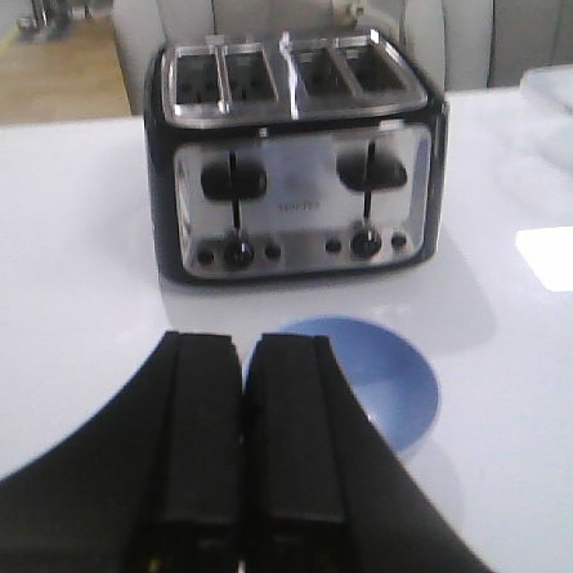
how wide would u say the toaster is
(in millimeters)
243
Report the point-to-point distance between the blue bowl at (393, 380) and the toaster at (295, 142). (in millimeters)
198
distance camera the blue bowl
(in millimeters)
471
